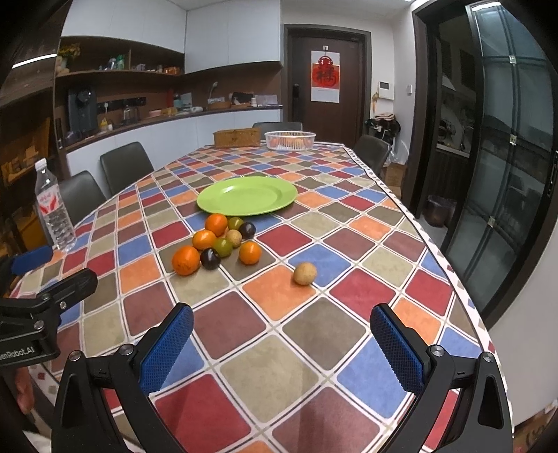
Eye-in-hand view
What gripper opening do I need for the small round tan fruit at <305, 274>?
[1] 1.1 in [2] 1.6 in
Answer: [1] 1.1 in
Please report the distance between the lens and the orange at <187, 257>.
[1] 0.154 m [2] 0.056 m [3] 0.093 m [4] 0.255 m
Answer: [4] 0.255 m
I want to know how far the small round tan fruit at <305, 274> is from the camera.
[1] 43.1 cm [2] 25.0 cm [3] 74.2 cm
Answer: [2] 25.0 cm
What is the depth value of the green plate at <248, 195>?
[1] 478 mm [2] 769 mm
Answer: [1] 478 mm
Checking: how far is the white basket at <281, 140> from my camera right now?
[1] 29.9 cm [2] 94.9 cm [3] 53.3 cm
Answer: [2] 94.9 cm
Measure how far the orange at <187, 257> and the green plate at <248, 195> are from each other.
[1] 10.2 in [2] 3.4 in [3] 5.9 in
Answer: [1] 10.2 in
